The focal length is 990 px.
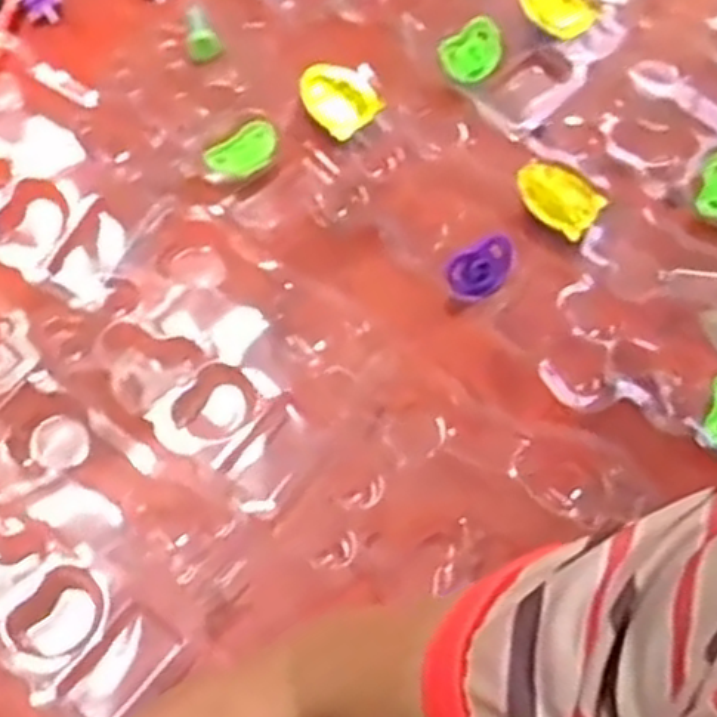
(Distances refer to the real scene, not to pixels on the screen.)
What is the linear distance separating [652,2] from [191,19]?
316 millimetres

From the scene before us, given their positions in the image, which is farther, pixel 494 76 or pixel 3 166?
pixel 494 76

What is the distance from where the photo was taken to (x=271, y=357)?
0.555 meters

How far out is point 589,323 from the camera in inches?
22.49

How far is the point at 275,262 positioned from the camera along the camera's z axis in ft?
1.907

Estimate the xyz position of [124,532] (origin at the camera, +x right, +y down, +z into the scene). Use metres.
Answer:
(-0.120, 0.089, 0.500)

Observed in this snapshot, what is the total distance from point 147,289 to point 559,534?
267 mm

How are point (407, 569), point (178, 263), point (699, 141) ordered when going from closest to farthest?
point (407, 569) < point (178, 263) < point (699, 141)

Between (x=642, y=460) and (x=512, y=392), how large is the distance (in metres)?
0.078

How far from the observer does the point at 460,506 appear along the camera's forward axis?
1.703 ft

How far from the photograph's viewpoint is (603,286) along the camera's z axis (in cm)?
58.5

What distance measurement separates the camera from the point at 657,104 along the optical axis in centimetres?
65.3

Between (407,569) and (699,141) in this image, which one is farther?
(699,141)

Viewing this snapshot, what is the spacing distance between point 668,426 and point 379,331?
0.168 meters

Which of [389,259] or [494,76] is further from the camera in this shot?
[494,76]

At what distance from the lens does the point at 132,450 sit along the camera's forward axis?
0.516 m

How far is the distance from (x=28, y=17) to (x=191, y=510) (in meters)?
0.371

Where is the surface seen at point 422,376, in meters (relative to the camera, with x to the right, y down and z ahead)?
(0.036, 0.010, 0.558)

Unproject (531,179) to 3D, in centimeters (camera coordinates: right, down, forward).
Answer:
(10.4, -10.8, 60.9)

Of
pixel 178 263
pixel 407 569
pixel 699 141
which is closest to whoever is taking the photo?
pixel 407 569

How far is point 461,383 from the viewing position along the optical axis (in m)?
0.557

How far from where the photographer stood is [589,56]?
67.2 cm

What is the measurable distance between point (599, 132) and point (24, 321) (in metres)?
0.369
